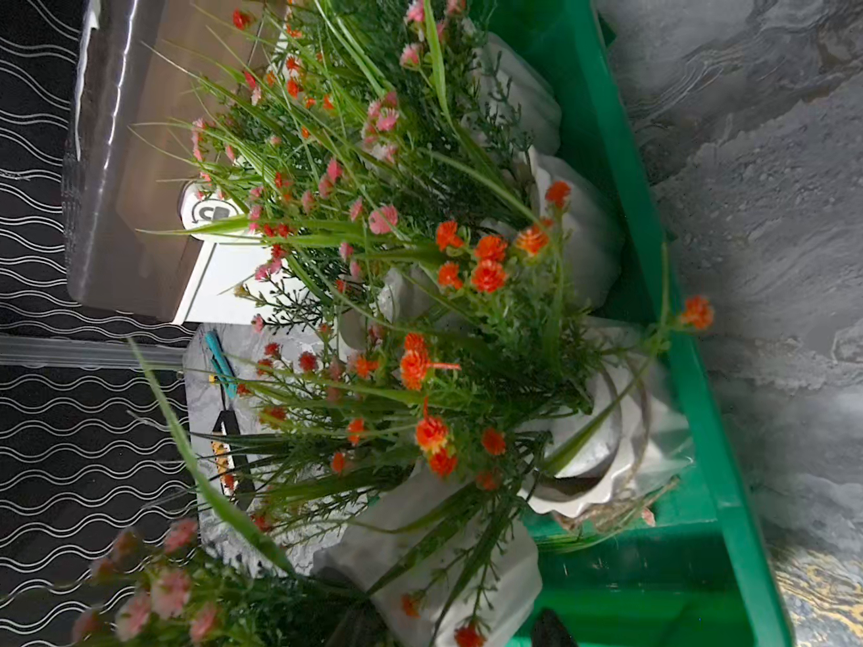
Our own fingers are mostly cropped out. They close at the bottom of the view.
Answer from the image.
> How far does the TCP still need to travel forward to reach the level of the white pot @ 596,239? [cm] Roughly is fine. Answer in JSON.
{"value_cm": 18}
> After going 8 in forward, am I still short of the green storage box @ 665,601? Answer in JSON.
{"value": false}
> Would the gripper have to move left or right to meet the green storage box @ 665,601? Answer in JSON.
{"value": "right"}
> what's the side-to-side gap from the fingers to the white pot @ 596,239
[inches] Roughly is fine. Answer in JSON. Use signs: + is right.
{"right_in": 3}
